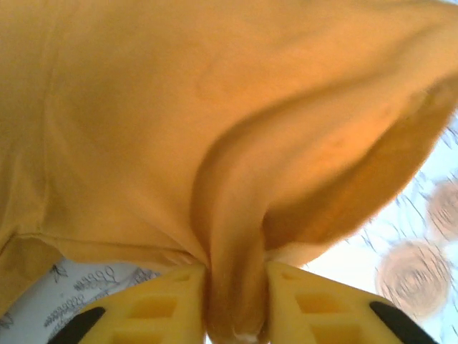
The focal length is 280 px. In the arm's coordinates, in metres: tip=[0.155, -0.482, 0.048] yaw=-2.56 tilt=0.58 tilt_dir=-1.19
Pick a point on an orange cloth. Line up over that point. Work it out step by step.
Orange cloth: pixel (227, 135)
Going straight down, the gripper lands at: (236, 274)
Offset right in the image ~ -0.001 m
Offset up in the image ~ 0.052 m
Image right, in the arm's axes = (cos(yaw), sin(yaw)) = (cos(-2.56), sin(-2.56)) = (-0.836, -0.549)
Image up, in the arm's axes = (-sin(yaw), cos(yaw)) = (0.549, -0.836)
Move = offset right * image right + offset up * image up = -0.001 * (-0.836, -0.549) + 0.052 * (0.549, -0.836) = (0.029, -0.043) m
New position = tip + move = (0.155, -0.482) + (0.029, -0.043) = (0.184, -0.525) m
Distance to move = sqrt(0.029**2 + (-0.043)**2) = 0.052 m
Lined up before the move (within 0.02 m)? 0.052 >= 0.02, so no
